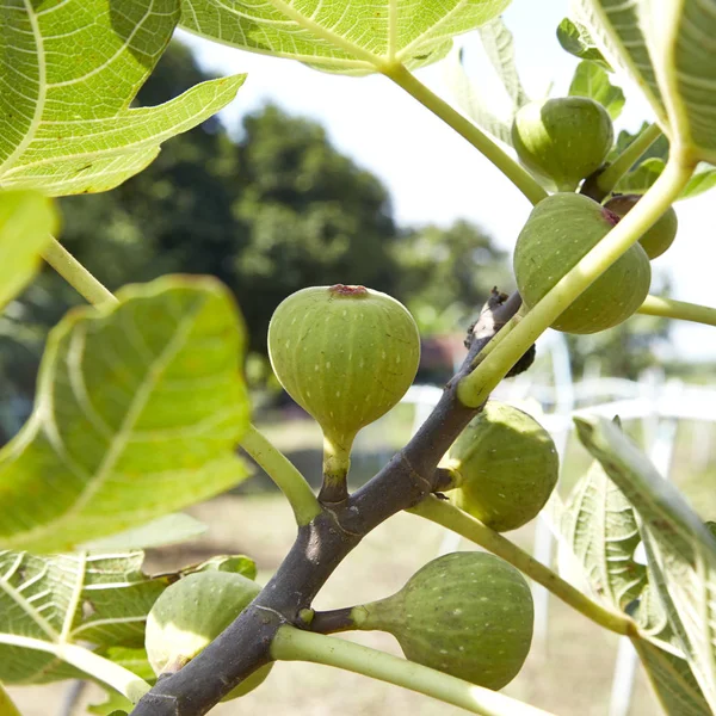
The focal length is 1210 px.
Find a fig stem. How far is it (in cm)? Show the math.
Location: (574, 284)
Endpoints: (460, 401), (691, 160)
Apparent size = √((691 - 460)² + (401 - 160)²) = 334 px
Physical size ≈ 9.2 cm
Depth = focal length × physical size / apparent size = 1210 × 9.2 / 334 = 33.3 cm
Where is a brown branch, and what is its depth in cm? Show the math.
Location: (326, 544)
Endpoints: (176, 713), (519, 301)
Apparent size = √((519 - 176)² + (713 - 301)²) = 536 px
Physical size ≈ 15.6 cm
Depth = focal length × physical size / apparent size = 1210 × 15.6 / 536 = 35.2 cm
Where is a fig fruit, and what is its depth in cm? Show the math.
Location: (343, 358)
Endpoints: (338, 284), (343, 477)
Apparent size = √((343 - 338)² + (477 - 284)²) = 193 px
Physical size ≈ 5.9 cm
Depth = focal length × physical size / apparent size = 1210 × 5.9 / 193 = 37.0 cm
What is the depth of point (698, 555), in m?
0.304
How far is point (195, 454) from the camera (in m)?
0.241
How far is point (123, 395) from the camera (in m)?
0.234
